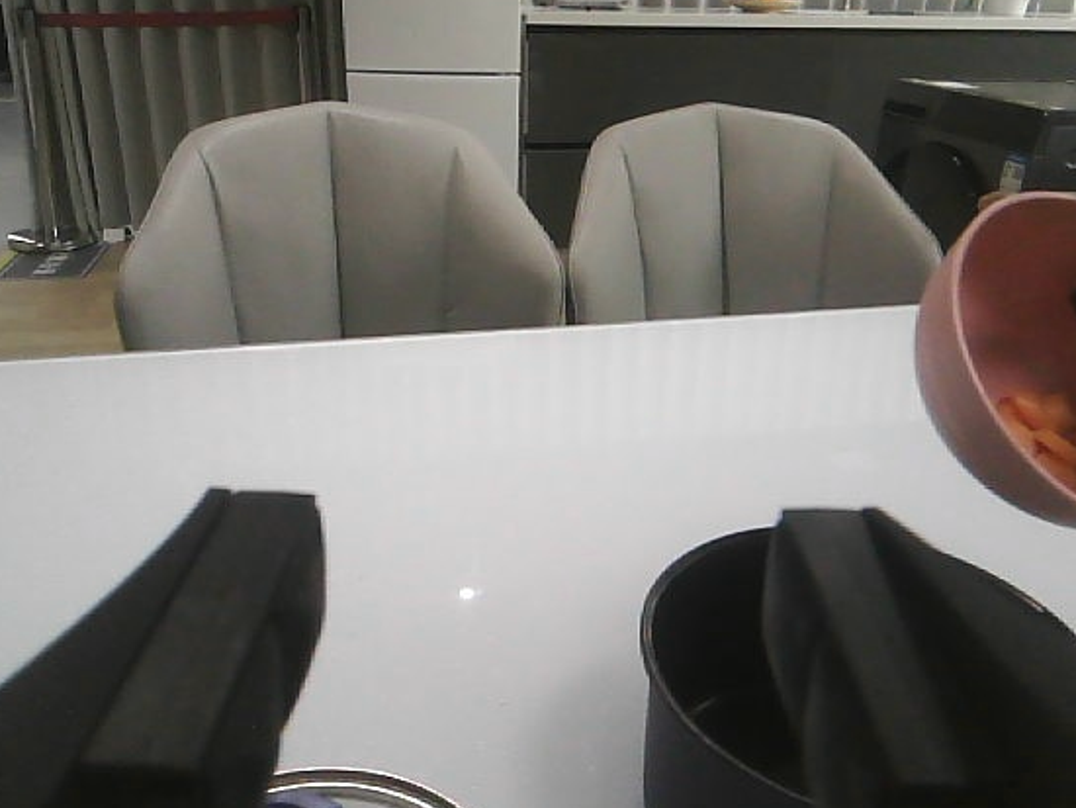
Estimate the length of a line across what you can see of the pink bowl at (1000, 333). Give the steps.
Actual size ~ 12.4 cm
Edge pixels: (1045, 194), (1045, 517)
Apparent size = 517 - 194 = 323 px
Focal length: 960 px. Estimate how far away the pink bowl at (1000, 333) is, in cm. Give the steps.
Depth = focal length * actual size / apparent size = 960 * 12.4 / 323 = 36.9 cm
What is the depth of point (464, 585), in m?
0.541
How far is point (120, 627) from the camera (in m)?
0.082
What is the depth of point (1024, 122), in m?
1.946
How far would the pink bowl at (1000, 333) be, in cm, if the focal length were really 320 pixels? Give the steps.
Depth = focal length * actual size / apparent size = 320 * 12.4 / 323 = 12.3 cm
